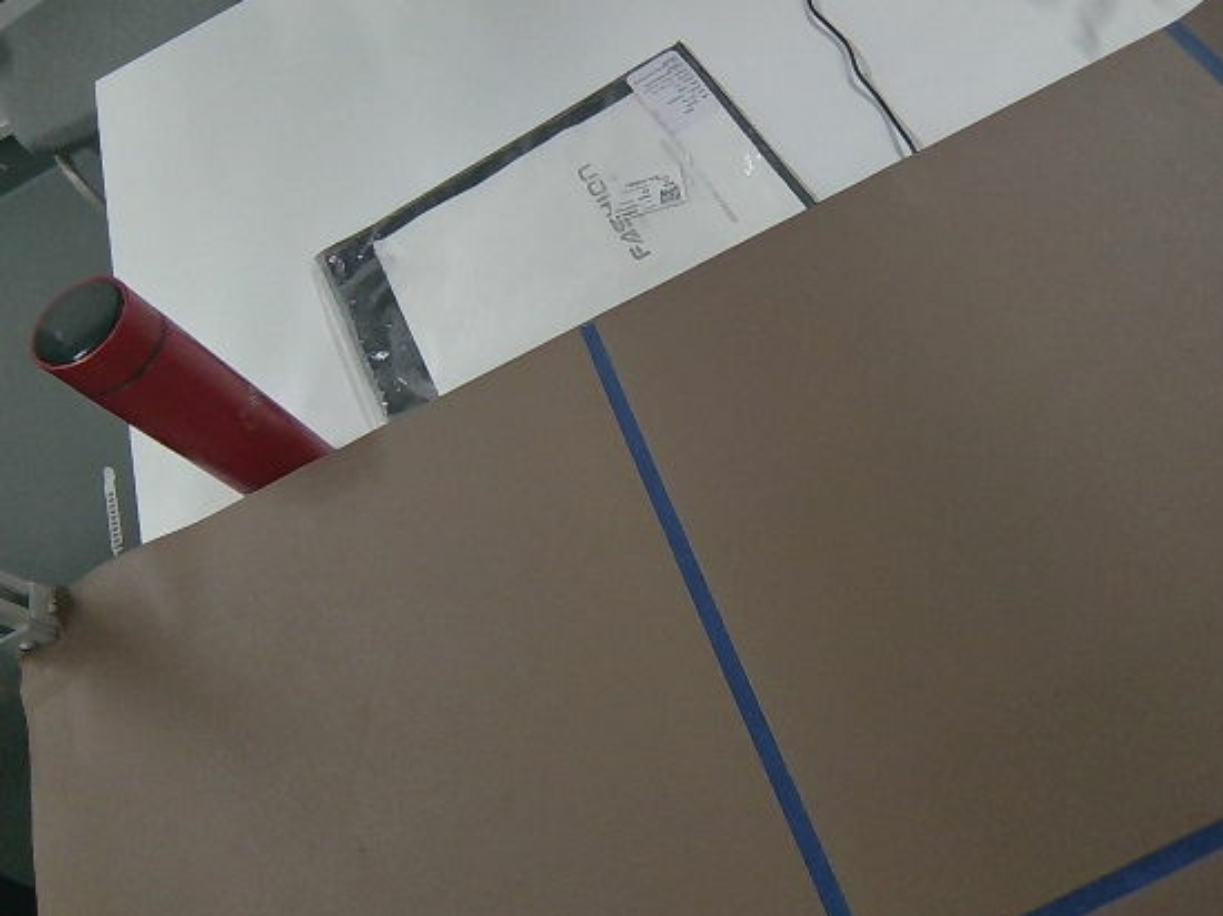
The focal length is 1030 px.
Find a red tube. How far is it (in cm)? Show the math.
Position in the image: (179, 392)
Endpoints: (50, 302), (279, 477)
Size in pixels = sqrt((279 - 50)^2 + (477 - 302)^2) = 288 px
Real size: about 16.4 cm
Depth = focal length * real size / size in pixels = 1030 * 16.4 / 288 = 58.7 cm
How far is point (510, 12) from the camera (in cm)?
96.0
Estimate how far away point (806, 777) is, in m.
0.484
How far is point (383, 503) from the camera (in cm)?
61.5
